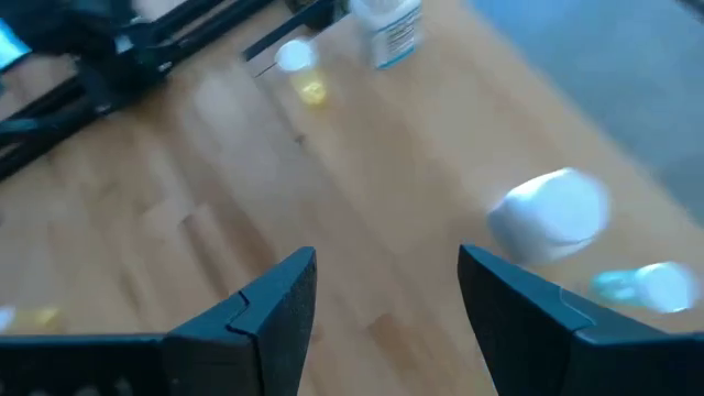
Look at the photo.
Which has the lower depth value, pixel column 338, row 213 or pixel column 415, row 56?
Pixel column 415, row 56
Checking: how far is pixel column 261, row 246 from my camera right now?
~448 mm
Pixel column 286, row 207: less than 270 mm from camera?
No
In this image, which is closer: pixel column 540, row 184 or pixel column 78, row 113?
Pixel column 540, row 184
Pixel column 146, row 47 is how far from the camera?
~496 mm
